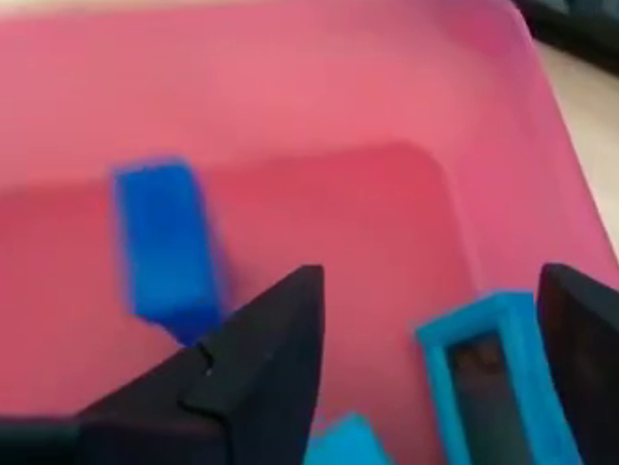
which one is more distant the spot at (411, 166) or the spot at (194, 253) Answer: The spot at (411, 166)
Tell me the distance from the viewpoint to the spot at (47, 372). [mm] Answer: 184mm
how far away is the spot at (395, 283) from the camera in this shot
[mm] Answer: 193mm
